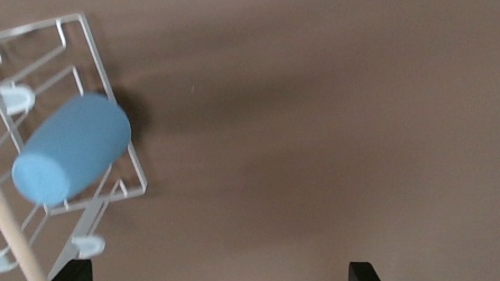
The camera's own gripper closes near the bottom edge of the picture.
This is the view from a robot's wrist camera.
Which way, and how far, should the hand shift sideways to be centered on the light-blue cup (mm)? A rough figure will do. Use a full sentence. Answer: The left-right offset of the light-blue cup with respect to the end effector is 145 millimeters to the left.
Is the gripper going to be short of the light-blue cup even after moving 100 millimeters in the direction it points? True or false? Answer: True.
